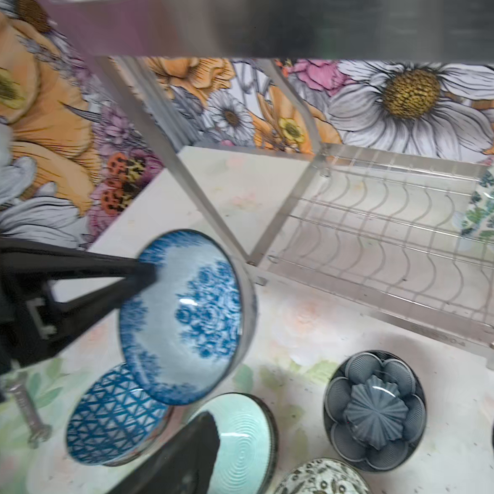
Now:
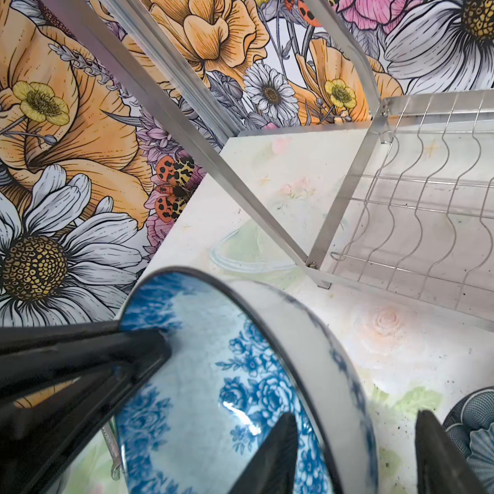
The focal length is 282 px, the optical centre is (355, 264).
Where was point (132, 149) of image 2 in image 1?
[85, 141]
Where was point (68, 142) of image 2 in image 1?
[20, 125]
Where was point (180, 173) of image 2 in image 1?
[131, 170]
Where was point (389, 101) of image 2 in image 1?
[328, 146]
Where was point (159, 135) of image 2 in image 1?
[115, 133]
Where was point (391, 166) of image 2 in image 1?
[324, 195]
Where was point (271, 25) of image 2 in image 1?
[237, 66]
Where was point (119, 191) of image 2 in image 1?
[65, 178]
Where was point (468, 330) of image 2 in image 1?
[364, 320]
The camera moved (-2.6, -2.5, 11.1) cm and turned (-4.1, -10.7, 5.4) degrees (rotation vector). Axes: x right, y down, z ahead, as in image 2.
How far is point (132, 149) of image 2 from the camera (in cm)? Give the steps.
Match in image 1: (85, 141)
Lens distortion: small, but non-square pixels can throw off triangulation
Estimated depth: about 57.8 cm
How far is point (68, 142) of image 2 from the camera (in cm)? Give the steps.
Match in image 1: (20, 125)
Lens distortion: small, but non-square pixels can throw off triangulation
Estimated depth: about 49.6 cm
